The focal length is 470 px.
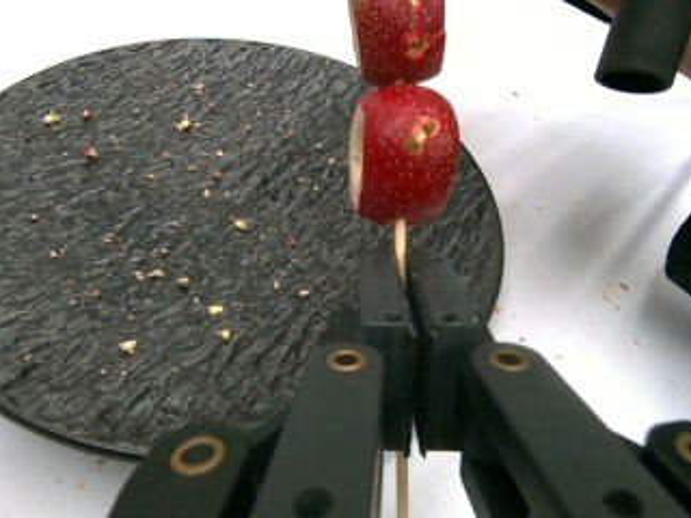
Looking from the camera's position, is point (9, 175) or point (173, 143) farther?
point (173, 143)

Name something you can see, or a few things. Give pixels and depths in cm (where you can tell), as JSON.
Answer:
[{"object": "skewer", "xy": [398, 244]}, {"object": "black plate", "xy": [109, 249], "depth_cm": 16.5}]

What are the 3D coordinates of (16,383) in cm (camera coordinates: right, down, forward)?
(-8.6, 3.2, 12.3)

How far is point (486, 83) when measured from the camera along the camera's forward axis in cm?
30.8

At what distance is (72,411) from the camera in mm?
120

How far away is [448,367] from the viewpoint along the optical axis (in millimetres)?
77

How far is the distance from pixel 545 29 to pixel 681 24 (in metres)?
0.273

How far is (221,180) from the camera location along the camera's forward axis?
19.8 cm

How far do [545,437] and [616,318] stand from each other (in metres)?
0.170

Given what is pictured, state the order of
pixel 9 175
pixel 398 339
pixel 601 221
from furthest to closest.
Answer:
pixel 601 221
pixel 9 175
pixel 398 339

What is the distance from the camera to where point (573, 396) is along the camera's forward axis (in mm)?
63

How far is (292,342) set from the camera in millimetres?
153

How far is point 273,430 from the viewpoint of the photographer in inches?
2.70

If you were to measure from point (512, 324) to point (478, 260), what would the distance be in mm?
32

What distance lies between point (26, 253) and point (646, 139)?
1.110 feet

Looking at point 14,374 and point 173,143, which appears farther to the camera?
point 173,143

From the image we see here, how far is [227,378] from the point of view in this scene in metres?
0.139

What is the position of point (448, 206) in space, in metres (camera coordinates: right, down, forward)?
(0.044, -0.023, 0.199)
